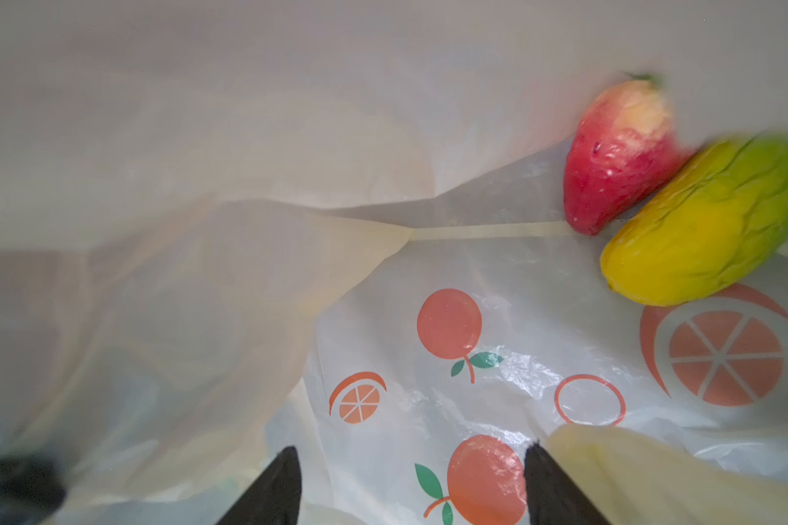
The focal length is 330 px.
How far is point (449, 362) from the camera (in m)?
0.233
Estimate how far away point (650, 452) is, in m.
0.179
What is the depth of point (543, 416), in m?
0.204
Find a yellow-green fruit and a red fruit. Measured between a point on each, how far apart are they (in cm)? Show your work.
Yellow-green fruit: pixel (751, 187), depth ≈ 13.3 cm
Red fruit: pixel (627, 156), depth ≈ 15.0 cm
Difference across the image ≈ 4.3 cm
Depth difference = 15.0 − 13.3 = 1.7 cm
Straight-line distance = √(difference across the image² + depth difference²) = √(4.3² + 1.7²) = 4.6 cm
